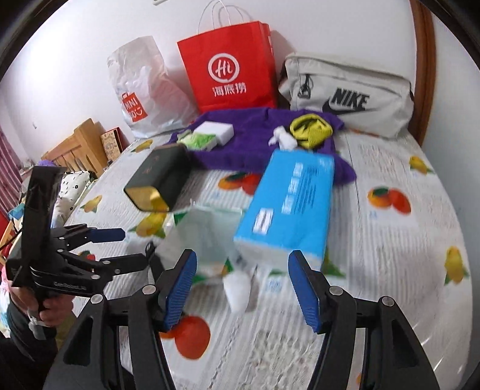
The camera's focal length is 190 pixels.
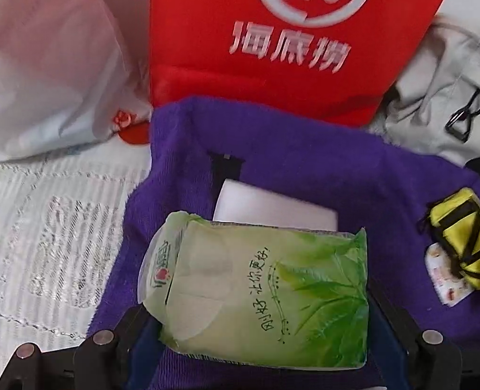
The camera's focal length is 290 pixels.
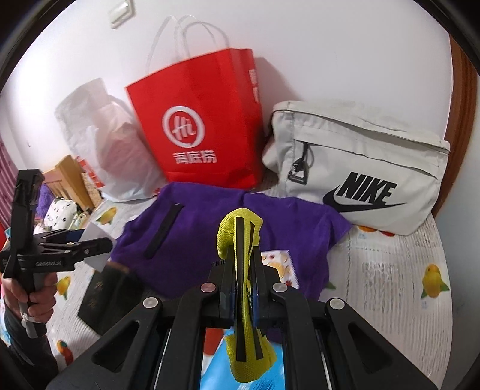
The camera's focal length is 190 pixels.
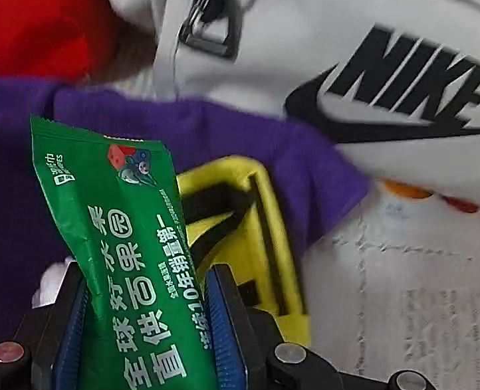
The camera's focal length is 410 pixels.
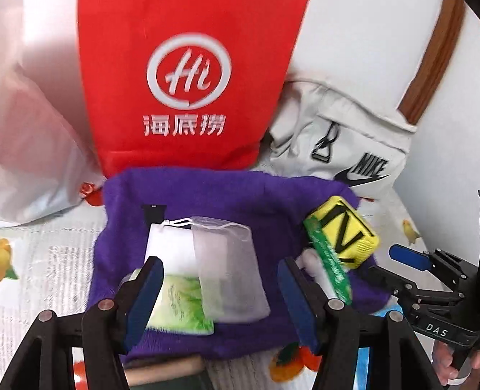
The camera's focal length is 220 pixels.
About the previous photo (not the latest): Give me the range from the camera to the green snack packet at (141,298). Approx. 4.0 inches.
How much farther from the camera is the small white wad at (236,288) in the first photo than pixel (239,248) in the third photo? 3.0 inches.
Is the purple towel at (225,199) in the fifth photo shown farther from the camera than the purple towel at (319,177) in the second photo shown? Yes.
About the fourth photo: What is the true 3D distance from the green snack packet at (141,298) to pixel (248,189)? Approx. 3.9 inches.
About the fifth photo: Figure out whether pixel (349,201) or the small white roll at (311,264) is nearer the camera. The small white roll at (311,264).
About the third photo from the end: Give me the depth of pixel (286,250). Approx. 10.5 inches.
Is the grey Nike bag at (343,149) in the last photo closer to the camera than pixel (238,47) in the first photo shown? Yes.
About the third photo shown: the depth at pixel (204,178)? Approx. 14.8 inches.
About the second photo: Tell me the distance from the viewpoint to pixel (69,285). Approx. 6.6 inches.
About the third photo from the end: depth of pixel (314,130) Approx. 9.4 inches.
